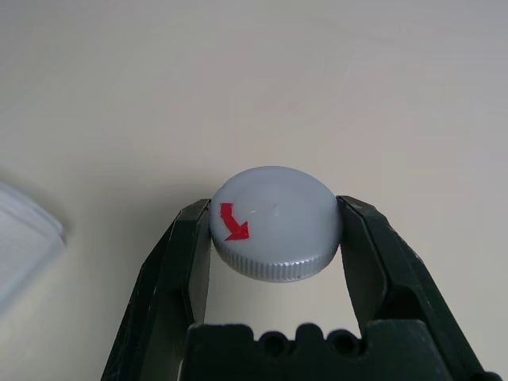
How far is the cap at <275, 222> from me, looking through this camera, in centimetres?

11.1

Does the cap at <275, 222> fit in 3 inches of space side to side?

Yes.

